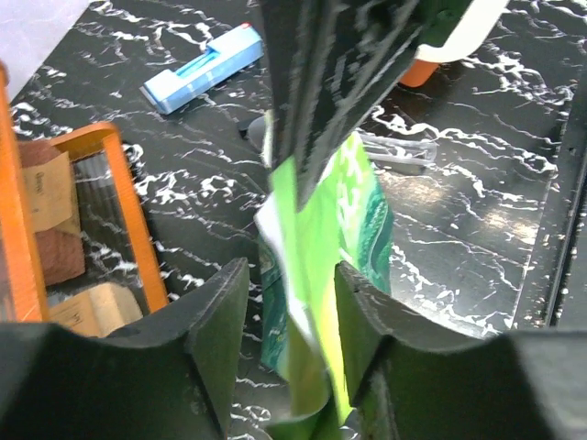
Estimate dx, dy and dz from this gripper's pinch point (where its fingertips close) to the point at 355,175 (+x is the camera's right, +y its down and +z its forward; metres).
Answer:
(0.046, -0.054, 0.113)

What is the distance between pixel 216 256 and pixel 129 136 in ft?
0.681

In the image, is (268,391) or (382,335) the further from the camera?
(268,391)

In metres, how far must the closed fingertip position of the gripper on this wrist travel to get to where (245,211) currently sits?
0.295

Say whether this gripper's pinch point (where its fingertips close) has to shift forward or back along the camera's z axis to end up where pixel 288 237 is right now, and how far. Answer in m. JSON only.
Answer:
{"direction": "back", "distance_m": 0.035}

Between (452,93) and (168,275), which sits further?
(452,93)

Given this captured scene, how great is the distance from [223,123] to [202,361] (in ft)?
1.482

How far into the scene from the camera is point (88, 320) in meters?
0.331

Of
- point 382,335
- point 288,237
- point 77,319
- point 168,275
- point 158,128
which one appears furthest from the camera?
point 158,128

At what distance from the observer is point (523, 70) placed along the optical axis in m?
0.488

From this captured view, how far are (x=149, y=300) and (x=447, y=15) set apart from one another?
370 mm

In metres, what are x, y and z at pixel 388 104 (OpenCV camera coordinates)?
(0.125, -0.158, 0.476)

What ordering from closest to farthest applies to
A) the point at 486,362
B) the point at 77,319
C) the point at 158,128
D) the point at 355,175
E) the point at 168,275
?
1. the point at 486,362
2. the point at 355,175
3. the point at 77,319
4. the point at 168,275
5. the point at 158,128

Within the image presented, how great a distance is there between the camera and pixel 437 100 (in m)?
0.477

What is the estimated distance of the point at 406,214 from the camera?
1.410 ft

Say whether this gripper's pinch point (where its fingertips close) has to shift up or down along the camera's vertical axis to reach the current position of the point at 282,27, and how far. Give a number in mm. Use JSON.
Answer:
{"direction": "up", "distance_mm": 71}

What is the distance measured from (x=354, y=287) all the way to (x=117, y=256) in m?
0.387

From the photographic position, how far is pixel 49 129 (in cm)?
47.9

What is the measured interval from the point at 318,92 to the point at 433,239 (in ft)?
1.170

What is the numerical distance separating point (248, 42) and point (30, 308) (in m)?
0.395

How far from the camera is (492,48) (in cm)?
50.0

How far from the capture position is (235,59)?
1.559 feet

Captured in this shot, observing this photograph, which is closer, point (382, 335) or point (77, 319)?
point (382, 335)

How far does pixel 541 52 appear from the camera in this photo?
0.496 m

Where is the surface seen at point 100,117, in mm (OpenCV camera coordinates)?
(-265, -144, 483)

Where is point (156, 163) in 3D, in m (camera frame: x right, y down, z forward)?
(-0.178, -0.077, 0.460)

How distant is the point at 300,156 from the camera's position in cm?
12.3
